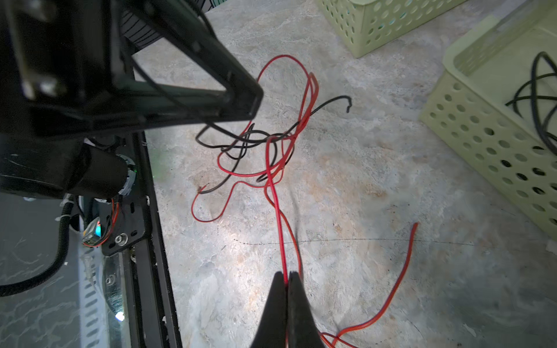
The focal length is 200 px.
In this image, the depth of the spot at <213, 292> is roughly 0.234 m.
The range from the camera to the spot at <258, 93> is 0.093 m.
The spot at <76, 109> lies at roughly 0.068 m from the camera.
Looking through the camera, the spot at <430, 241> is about 0.209 m away.
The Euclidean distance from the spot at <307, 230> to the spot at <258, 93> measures 0.179 m.
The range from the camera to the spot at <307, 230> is 0.235 m.
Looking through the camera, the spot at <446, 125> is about 0.216 m away.
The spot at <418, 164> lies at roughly 0.234 m from the camera.
